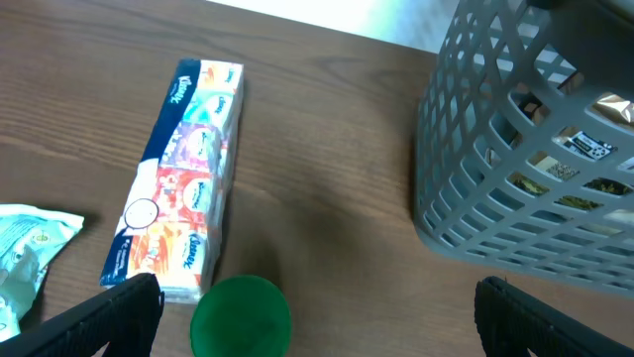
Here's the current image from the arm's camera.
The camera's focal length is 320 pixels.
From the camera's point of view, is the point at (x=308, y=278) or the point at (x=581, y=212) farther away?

the point at (x=308, y=278)

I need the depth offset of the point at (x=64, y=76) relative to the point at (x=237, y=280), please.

0.185 m

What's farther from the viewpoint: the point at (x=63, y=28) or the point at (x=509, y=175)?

the point at (x=63, y=28)

